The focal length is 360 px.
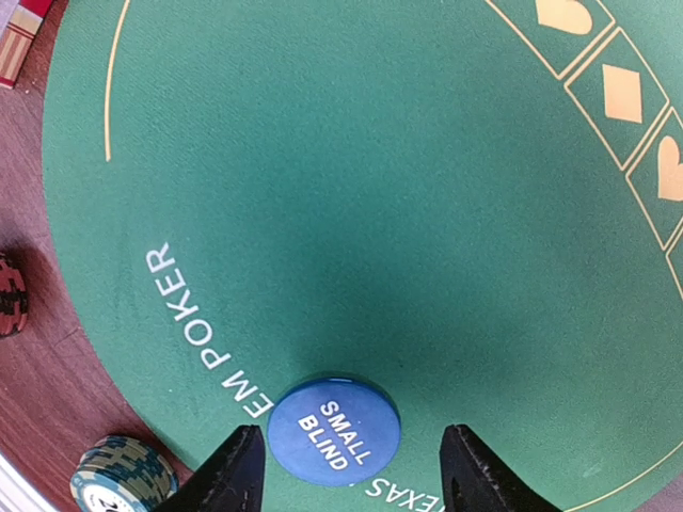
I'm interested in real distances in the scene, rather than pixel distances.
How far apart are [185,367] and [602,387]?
0.572 feet

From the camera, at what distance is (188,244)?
11.3 centimetres

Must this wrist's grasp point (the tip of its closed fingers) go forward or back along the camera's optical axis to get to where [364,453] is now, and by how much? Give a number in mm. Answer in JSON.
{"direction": "forward", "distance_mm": 29}

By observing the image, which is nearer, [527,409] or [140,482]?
[140,482]

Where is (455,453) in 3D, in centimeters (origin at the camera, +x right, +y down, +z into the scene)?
(3.0, 5.5, 8.6)

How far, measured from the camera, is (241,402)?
0.121m

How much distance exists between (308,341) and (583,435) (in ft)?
0.445

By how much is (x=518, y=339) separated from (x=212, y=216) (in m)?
0.116

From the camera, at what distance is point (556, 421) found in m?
0.127

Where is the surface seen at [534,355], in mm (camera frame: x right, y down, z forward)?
(72, 39, 123)

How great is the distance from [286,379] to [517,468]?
0.110 m

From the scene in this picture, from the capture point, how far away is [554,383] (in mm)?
125

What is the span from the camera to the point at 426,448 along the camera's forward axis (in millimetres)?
126

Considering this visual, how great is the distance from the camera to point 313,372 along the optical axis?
0.120m

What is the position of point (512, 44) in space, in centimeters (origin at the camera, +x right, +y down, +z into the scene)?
(6.1, -7.7, 10.8)

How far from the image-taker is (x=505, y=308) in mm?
120

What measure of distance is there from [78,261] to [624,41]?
24.7cm

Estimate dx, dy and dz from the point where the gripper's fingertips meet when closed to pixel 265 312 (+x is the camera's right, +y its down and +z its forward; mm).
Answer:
(-29, -35, 25)

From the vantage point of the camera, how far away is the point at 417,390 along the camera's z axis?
12.2cm

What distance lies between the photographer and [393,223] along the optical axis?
115 millimetres

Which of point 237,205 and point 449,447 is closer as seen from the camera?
point 449,447

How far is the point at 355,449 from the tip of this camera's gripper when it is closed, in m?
0.034

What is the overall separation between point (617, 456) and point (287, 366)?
178 mm

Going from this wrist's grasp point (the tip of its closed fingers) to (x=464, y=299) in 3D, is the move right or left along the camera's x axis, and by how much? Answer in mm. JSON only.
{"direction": "right", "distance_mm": 39}

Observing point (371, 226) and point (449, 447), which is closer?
point (449, 447)
